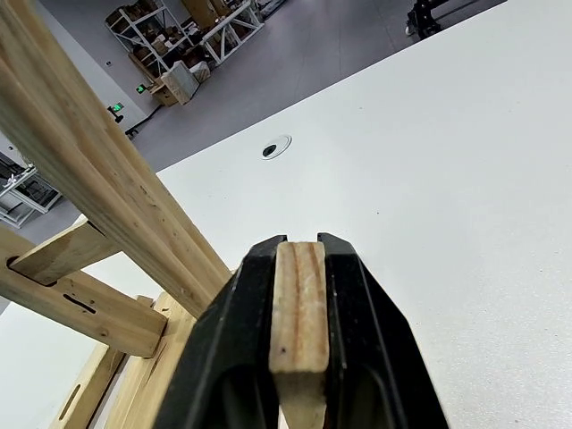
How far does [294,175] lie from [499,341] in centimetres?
25.2

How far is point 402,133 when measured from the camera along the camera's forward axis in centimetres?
28.3

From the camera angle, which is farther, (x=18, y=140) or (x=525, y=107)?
(x=525, y=107)

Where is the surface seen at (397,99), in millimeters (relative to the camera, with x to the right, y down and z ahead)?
(119, -152, 325)

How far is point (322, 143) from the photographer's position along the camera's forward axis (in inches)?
13.67

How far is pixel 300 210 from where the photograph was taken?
0.940 feet

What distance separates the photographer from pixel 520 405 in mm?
124

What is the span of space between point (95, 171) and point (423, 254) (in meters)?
0.196

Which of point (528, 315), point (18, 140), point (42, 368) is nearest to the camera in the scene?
point (18, 140)

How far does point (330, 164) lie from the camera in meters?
0.312

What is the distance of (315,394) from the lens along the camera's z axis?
0.061 metres

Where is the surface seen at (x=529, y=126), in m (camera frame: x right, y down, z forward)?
(0.185, -0.080, 0.216)

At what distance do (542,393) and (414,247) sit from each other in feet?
0.338

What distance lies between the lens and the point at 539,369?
0.421 ft

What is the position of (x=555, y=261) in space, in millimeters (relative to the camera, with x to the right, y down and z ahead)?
(146, 20, 152)

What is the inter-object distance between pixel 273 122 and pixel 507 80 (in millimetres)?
320

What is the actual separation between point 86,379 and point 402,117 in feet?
1.411

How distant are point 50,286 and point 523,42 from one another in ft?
1.590

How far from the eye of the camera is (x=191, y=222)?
0.545 ft

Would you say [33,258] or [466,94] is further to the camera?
[466,94]

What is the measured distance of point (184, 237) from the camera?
15.7cm

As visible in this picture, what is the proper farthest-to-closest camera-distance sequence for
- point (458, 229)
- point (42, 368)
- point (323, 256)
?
point (42, 368)
point (458, 229)
point (323, 256)

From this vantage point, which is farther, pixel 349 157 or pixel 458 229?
pixel 349 157
